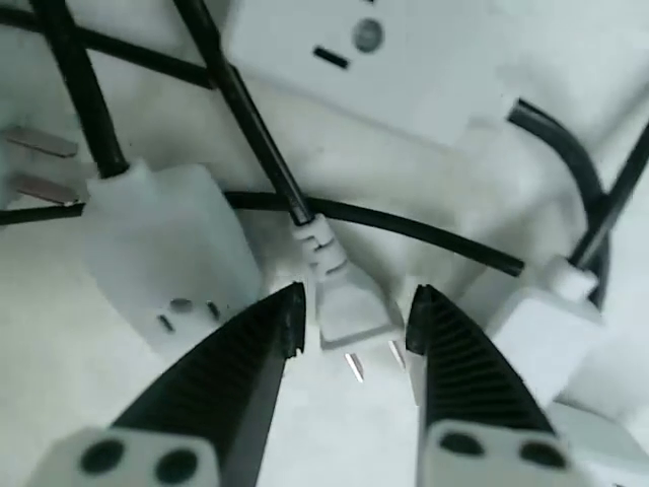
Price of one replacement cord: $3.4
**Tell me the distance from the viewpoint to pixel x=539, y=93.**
The depth of pixel x=539, y=93 is 0.117 metres.

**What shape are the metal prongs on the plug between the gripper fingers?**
They are thin, flat, straight blades.

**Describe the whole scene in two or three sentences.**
White electrical plugs and socket pieces with black cords lie scattered on a pale surface. Two dark, ridged gripper fingers reach in from the bottom, on either side of a white plug with two metal prongs.

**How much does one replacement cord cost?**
$3.4

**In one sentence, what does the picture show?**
It shows a close-up of a robotic or hand-held gripper positioned around a white plug among other white electrical connectors and black cords.

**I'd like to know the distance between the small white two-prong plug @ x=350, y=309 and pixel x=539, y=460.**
The 3D distance between the small white two-prong plug @ x=350, y=309 and pixel x=539, y=460 comes to 0.067 metres.

